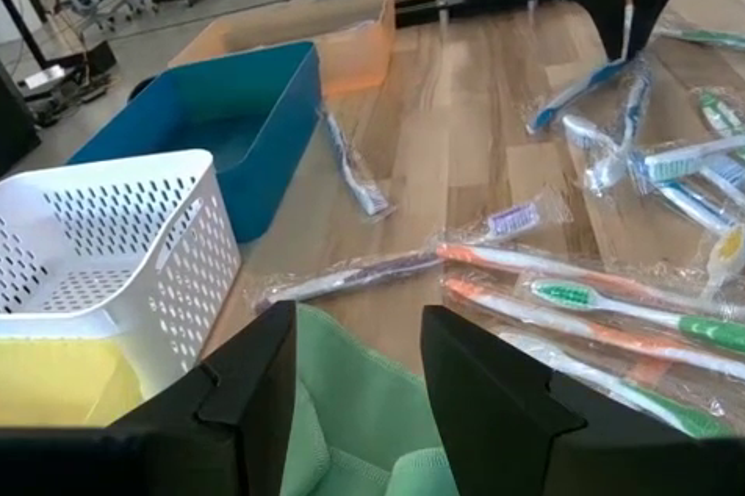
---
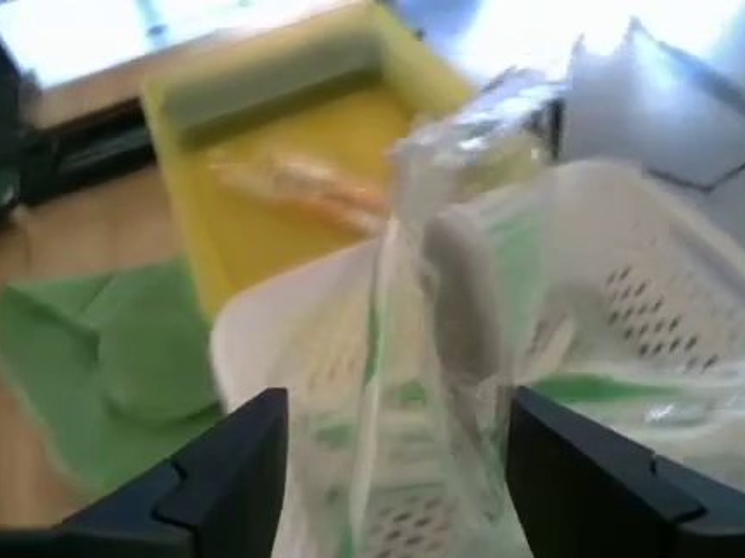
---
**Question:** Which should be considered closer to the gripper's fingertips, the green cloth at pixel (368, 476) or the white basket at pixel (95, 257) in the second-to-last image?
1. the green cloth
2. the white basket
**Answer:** 1.

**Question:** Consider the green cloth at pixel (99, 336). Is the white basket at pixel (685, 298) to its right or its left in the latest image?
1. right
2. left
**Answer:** 1.

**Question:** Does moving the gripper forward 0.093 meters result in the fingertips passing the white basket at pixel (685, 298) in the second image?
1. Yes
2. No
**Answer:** 2.

